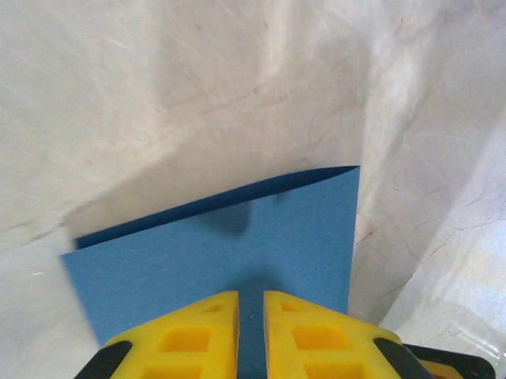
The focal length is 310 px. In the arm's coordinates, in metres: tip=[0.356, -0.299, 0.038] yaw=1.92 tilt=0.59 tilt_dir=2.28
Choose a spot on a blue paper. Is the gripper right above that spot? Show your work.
Blue paper: pixel (281, 237)
Spot straight below the gripper: (224, 282)
Offset right in the image ~ 0.012 m
Offset up in the image ~ 0.019 m
Image right, in the arm's axes = (cos(yaw), sin(yaw)) = (cos(1.92), sin(1.92)) = (-0.342, 0.940)
Image up, in the arm's axes = (-sin(yaw), cos(yaw)) = (-0.940, -0.342)
Move = offset right * image right + offset up * image up = 0.012 * (-0.342, 0.940) + 0.019 * (-0.940, -0.342) = (-0.022, 0.005) m
Goal = tip + move = (0.356, -0.299) + (-0.022, 0.005) = (0.334, -0.294) m
Distance to move = sqrt((-0.022)**2 + 0.005**2) = 0.023 m
Lined up (within 0.02 m)? 0.023 >= 0.02, so no
